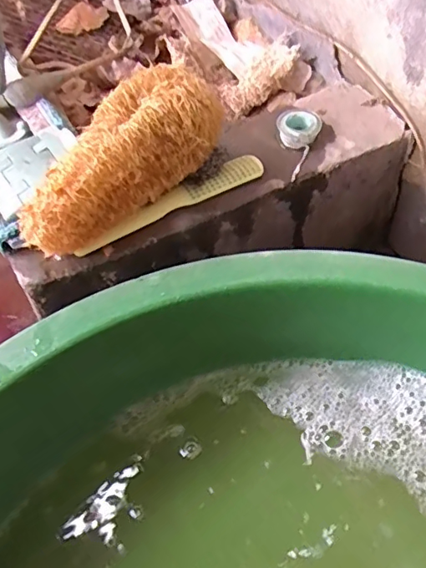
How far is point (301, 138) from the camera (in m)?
0.57
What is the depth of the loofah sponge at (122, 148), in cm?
48.1
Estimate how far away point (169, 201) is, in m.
0.51
